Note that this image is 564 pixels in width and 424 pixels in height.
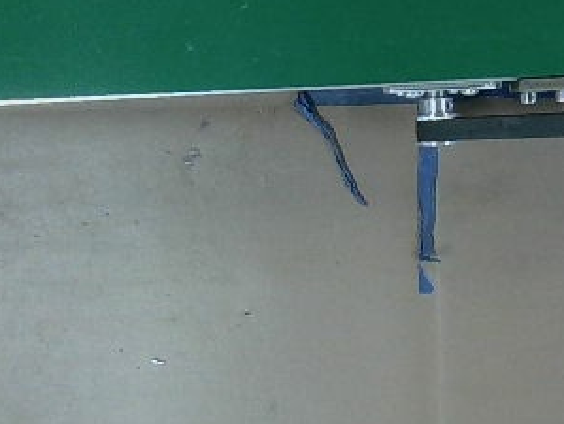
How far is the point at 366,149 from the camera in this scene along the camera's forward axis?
0.431 metres

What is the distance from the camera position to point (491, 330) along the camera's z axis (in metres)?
0.436

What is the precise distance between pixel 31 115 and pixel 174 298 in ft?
0.375

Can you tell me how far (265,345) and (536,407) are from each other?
0.144 metres

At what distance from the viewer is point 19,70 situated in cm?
37.6

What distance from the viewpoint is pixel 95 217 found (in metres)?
0.453

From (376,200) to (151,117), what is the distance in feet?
0.387

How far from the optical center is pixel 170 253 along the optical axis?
0.451 meters

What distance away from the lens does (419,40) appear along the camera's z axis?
35.4 centimetres

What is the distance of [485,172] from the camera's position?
42.6 cm

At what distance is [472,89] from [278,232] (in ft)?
0.433

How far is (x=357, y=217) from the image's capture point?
0.437 m

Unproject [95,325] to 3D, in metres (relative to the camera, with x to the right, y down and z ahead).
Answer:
(-0.095, 0.058, 0.461)

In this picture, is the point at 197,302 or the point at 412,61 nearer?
the point at 412,61

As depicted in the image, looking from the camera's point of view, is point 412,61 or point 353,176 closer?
point 412,61

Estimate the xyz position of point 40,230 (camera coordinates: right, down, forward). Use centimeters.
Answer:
(-12.0, 1.0, 45.7)

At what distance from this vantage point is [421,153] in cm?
42.8

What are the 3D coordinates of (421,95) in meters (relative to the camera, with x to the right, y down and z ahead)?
(0.059, -0.050, 0.369)

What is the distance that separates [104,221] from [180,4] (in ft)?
0.439

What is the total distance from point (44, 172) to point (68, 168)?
1.2 centimetres
